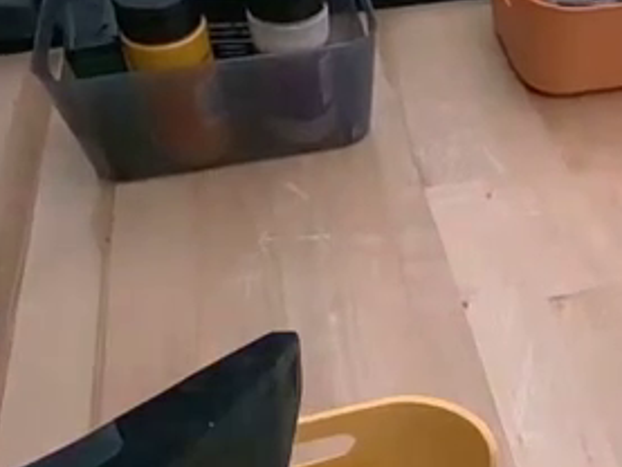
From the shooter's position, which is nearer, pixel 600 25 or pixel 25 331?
pixel 25 331

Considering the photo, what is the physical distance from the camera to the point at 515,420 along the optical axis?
1.113 ft

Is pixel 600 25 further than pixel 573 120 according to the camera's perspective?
No

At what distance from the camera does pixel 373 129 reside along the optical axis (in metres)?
0.493

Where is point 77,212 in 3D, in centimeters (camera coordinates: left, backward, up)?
(13.7, -46.9, 1.3)

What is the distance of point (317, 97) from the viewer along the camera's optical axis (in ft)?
1.479

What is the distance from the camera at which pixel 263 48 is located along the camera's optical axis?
43.8 centimetres

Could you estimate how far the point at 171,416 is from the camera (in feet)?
0.262

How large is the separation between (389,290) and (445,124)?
14.6cm

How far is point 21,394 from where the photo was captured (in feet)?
1.269

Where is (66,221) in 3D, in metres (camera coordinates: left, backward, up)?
(0.142, -0.465, 0.007)

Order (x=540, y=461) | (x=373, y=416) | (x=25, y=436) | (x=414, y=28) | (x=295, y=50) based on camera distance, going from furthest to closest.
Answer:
(x=414, y=28) > (x=295, y=50) > (x=25, y=436) > (x=540, y=461) > (x=373, y=416)

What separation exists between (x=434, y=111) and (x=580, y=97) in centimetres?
10.5

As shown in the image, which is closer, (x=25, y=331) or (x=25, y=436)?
(x=25, y=436)

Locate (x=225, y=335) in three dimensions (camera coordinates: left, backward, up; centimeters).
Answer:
(4.2, -39.5, -5.3)

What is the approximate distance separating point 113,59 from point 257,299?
0.161 meters

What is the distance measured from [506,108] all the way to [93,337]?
0.978ft

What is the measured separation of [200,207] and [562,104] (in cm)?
25.4

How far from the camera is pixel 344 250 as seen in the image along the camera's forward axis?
1.389ft

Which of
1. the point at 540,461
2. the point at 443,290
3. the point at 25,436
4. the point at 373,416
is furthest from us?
the point at 443,290

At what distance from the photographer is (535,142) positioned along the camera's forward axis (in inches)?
18.40

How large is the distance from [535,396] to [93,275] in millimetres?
252

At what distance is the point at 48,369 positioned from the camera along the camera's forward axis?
15.51 inches
